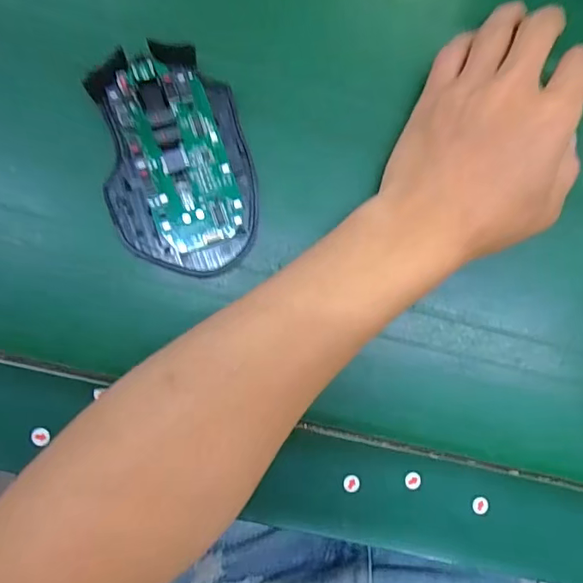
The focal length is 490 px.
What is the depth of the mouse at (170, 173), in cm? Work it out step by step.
Edges: (148, 40), (204, 277)
Physical size ≈ 12.4 cm
Size in pixels = √((204 - 148)² + (277 - 40)²) = 244 px
Depth = focal length · physical size / size in pixels = 490 · 12.4 / 244 = 24.9 cm
